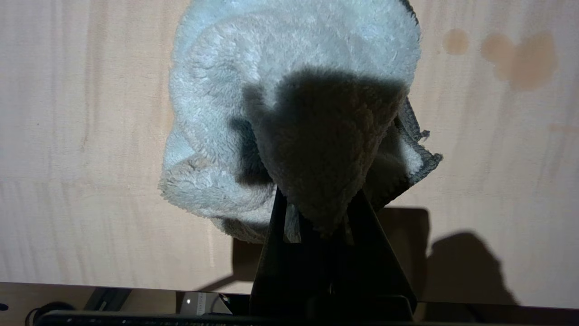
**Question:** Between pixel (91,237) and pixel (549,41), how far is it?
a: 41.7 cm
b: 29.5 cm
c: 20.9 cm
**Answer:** b: 29.5 cm

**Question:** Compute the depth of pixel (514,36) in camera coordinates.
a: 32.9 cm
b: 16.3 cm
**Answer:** b: 16.3 cm

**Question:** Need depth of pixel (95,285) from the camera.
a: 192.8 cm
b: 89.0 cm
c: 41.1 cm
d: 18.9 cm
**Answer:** d: 18.9 cm

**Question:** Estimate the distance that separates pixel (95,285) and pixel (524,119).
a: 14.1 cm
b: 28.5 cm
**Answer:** b: 28.5 cm

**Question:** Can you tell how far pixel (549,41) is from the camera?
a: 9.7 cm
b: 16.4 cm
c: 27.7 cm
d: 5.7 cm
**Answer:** b: 16.4 cm

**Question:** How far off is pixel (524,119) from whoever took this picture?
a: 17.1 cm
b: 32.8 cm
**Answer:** a: 17.1 cm

